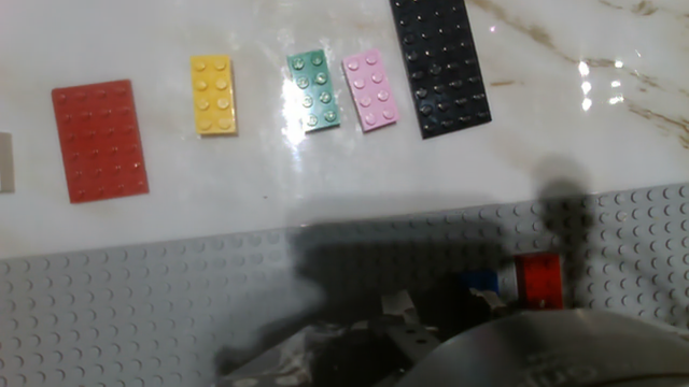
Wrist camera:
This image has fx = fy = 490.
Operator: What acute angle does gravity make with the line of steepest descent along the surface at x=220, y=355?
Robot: 90°
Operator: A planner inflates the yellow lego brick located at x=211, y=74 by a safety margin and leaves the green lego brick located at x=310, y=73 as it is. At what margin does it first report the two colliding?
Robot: 2 centimeters
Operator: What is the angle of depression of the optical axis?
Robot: 85°
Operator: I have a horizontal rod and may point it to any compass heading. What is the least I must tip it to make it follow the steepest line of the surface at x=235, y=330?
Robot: 0°
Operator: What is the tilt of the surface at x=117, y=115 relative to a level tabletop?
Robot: 1°
